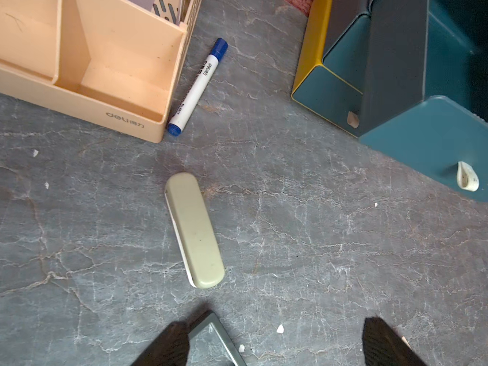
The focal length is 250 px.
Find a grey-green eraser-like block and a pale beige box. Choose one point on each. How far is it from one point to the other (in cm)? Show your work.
Grey-green eraser-like block: at (197, 241), depth ≈ 22.6 cm
Pale beige box: at (31, 54), depth ≈ 20.7 cm
Offset across the image ≈ 20.2 cm
Depth offset = 22.6 - 20.7 = 1.9 cm
Straight-line distance = √(offset across the image² + depth offset²) = √(20.2² + 1.9²) = 20.3 cm
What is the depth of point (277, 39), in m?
0.392
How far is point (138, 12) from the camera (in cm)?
19.3
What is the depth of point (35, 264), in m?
0.201
